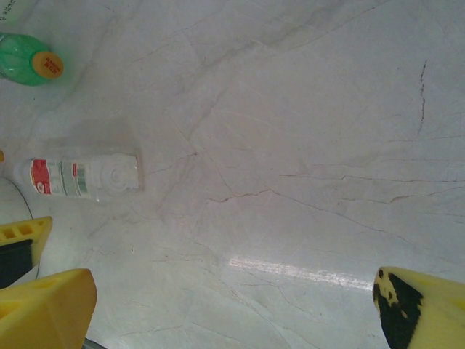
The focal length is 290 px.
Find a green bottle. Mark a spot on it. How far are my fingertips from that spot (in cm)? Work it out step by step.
Where the fingertips would meet: pixel (233, 283), depth: about 9.3 cm
Green bottle: pixel (27, 63), depth: about 34.3 cm
Ahead = object depth - fingertip depth = 34.3 - 9.3 = 25.0 cm
Right of the fingertips: about -24.6 cm
Down from the fingertips: about -17.1 cm
Total distance = sqrt(ahead^2 + right^2 + down^2) = sqrt(25.0^2 + (-24.6)^2 + (-17.1)^2) = 39.0 cm
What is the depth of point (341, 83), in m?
0.20
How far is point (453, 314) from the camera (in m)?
0.06
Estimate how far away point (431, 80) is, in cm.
17.4
